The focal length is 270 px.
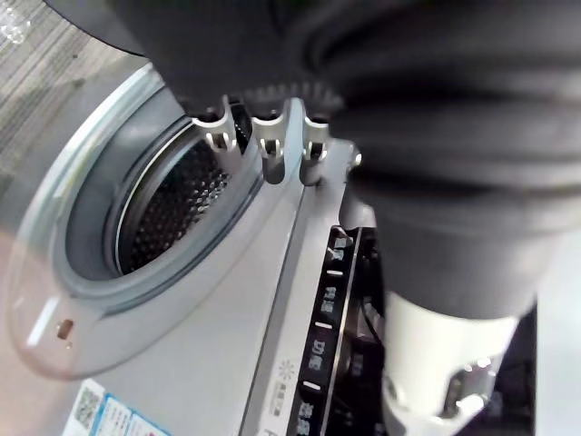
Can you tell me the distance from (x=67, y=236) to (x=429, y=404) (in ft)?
1.380

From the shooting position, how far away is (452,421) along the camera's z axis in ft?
0.216

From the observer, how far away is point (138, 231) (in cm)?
40.8

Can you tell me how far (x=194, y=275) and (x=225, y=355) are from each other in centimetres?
7.0

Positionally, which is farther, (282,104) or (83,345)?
(83,345)

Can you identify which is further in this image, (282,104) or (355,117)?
(282,104)

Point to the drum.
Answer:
(163,210)

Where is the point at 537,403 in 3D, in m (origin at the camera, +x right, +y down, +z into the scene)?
(0.083, 0.063, 0.095)

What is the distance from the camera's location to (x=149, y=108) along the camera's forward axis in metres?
0.434

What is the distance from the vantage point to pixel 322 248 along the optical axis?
15.0 cm

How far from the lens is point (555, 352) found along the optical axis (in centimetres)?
9.8

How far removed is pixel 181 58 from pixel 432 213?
0.214 ft

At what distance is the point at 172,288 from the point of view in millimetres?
214

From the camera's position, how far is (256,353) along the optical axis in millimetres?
149

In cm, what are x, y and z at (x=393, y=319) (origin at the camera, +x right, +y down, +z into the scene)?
(2.1, 2.1, 6.2)

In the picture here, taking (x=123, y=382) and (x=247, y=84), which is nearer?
(x=247, y=84)

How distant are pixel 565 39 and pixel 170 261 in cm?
24.7

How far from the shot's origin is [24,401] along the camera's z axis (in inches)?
9.45
